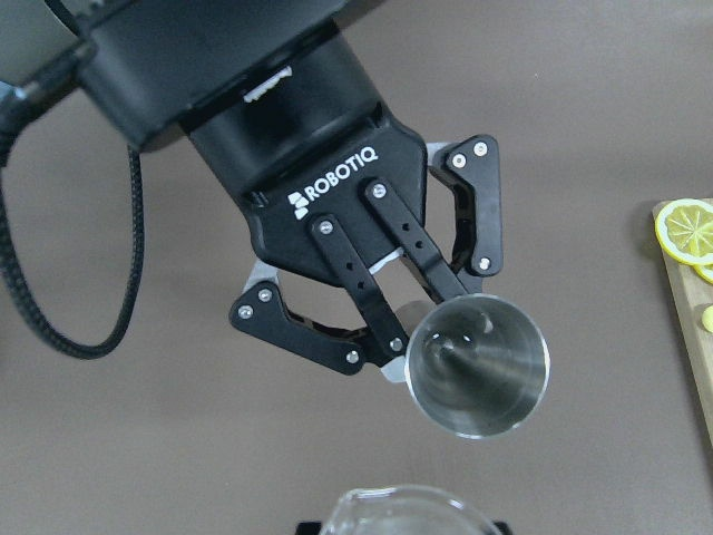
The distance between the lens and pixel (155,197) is 454 millimeters.
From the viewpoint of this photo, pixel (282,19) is 150 millimeters away.
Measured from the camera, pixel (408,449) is 393 millimeters away.
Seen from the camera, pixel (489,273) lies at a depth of 221 millimeters.
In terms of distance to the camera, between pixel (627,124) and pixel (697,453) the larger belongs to pixel (627,124).
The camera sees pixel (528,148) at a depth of 470 millimeters.
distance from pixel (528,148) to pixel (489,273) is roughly 290 millimeters
